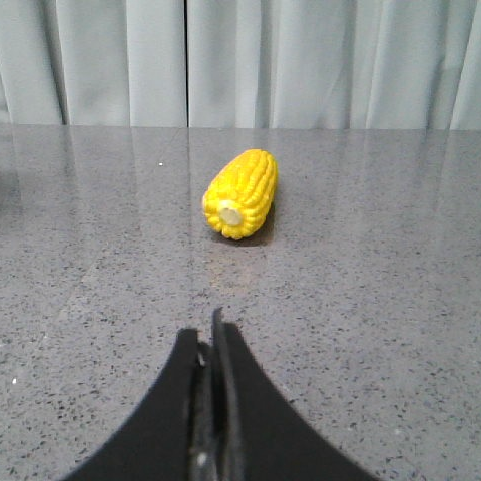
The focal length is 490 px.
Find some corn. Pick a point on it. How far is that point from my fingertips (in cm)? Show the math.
Where the fingertips would meet: pixel (212, 364), depth ≈ 11.7 cm
Corn: pixel (242, 192), depth ≈ 37.2 cm
Forward = object depth - fingertip depth = 37.2 - 11.7 = 25.5 cm
Right of the fingertips ≈ 2.9 cm
Down from the fingertips ≈ -5.9 cm
Straight-line distance = √(forward² + right² + down²) = √(25.5² + 2.9² + (-5.9)²) = 26.3 cm
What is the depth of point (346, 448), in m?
0.206
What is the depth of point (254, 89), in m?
0.733
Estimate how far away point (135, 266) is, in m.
0.355
